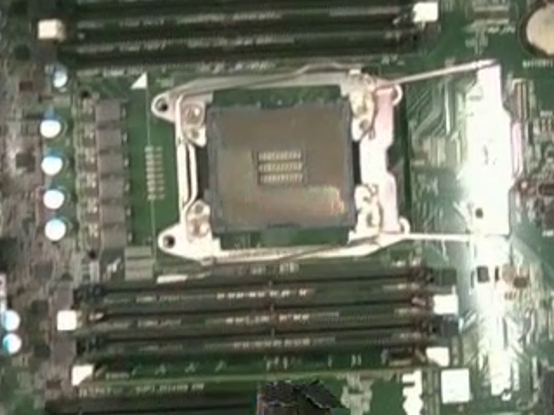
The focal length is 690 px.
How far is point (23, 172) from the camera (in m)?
0.28
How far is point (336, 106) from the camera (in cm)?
27.9
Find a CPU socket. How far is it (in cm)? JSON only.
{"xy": [283, 155], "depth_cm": 28.0}
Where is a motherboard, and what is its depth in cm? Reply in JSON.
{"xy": [209, 176], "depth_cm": 28.0}
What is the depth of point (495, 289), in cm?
28.3
